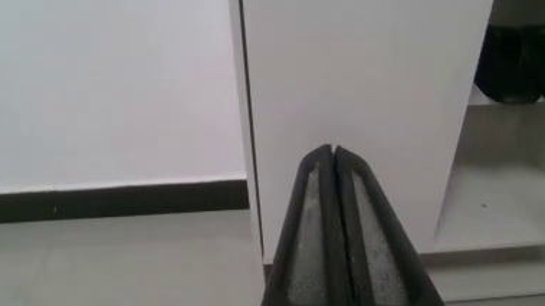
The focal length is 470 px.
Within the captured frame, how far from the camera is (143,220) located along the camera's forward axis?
2.617 feet

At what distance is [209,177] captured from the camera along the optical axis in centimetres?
78.2

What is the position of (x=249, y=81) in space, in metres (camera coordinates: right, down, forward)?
(-0.020, -0.064, 0.428)

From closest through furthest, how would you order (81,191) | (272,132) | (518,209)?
1. (272,132)
2. (518,209)
3. (81,191)

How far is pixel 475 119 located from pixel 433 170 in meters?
0.294

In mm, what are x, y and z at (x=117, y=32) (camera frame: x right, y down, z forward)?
(-207, -160, 645)

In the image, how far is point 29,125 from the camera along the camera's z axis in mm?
714

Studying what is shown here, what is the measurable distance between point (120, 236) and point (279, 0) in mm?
537

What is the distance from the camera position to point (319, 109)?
0.451 m

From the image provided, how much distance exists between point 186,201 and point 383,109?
443mm

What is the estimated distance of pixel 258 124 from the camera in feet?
1.495

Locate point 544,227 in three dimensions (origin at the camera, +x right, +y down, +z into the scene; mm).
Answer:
(368, 101, 611)

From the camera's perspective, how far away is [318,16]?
39.8cm

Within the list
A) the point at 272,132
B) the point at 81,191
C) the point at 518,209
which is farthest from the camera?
the point at 81,191

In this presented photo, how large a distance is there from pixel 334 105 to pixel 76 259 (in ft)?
1.702

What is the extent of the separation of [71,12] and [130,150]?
8.52 inches

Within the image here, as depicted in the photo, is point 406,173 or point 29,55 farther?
point 29,55

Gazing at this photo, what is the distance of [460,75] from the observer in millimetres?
440

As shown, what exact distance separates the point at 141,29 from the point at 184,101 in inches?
4.59

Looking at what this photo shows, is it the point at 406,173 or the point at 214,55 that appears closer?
the point at 406,173

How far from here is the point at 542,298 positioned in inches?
26.51

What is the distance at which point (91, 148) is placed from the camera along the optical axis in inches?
29.16

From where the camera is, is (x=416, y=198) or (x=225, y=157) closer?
(x=416, y=198)
